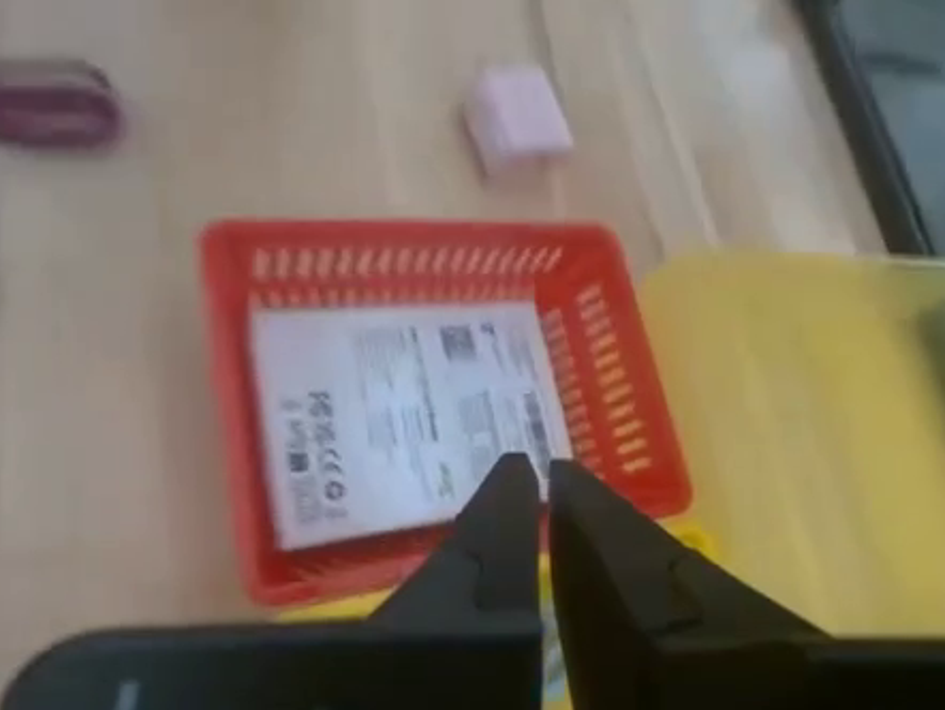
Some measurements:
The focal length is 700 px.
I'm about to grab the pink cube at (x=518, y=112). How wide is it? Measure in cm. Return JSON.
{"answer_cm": 4.5}
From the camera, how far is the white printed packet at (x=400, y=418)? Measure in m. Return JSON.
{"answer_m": 0.256}
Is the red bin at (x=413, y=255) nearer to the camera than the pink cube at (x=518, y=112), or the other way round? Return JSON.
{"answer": "red bin"}
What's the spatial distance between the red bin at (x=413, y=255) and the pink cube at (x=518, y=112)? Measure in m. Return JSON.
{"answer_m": 0.110}
